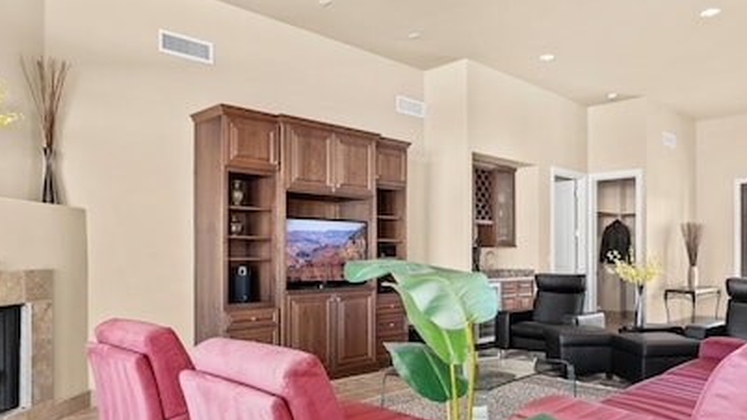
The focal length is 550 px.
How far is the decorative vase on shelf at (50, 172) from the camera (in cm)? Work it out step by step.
Edges: (50, 148), (50, 204)
Physical size ≈ 41.4 cm
Apparent size = 204 - 148 = 56 px
Distance = focal length * physical size / apparent size = 550 * 41.4 / 56 = 406.6 cm
